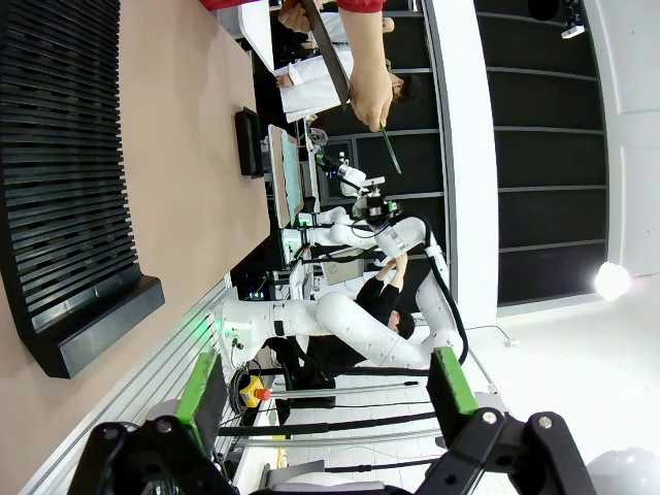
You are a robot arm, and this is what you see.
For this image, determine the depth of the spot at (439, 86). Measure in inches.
178.2 in
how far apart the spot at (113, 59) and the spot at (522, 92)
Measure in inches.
218.8 in
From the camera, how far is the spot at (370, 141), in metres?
4.915 m
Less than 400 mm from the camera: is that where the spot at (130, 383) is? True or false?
false
